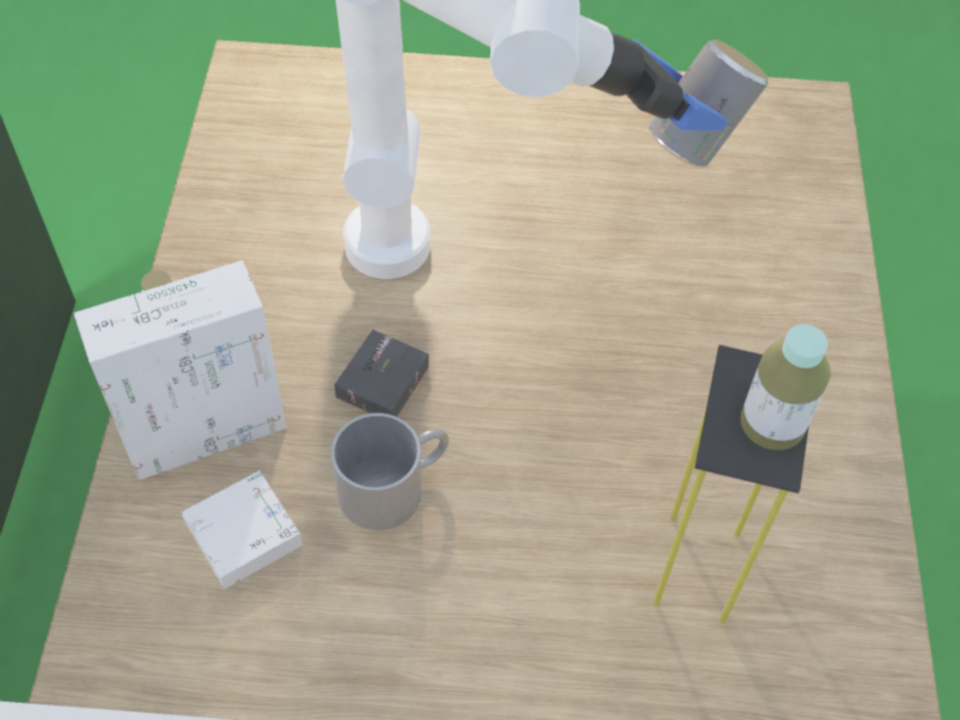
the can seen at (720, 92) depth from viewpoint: 4.0 ft
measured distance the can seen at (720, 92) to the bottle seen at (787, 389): 1.3 ft
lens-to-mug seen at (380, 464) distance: 4.3 ft
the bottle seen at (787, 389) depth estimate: 3.0 ft
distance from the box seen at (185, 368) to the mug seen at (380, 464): 0.8 ft
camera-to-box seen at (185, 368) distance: 3.8 ft
